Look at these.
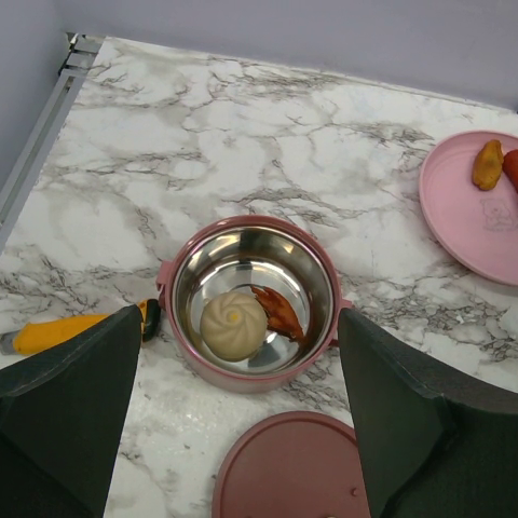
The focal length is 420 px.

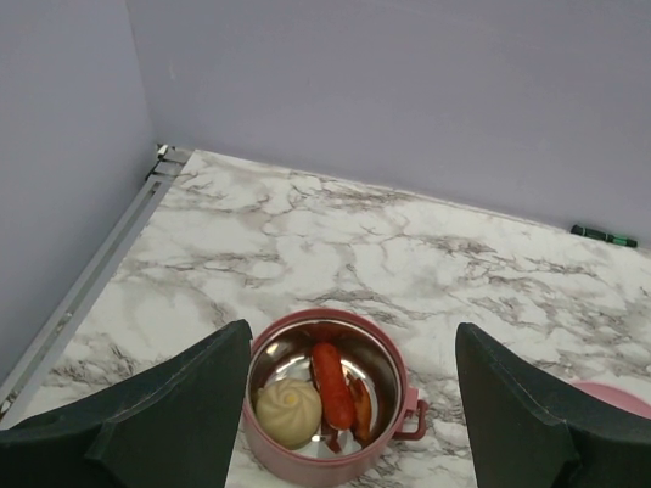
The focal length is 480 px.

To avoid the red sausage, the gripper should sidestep right.
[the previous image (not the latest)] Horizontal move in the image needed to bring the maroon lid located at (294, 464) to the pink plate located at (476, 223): right.
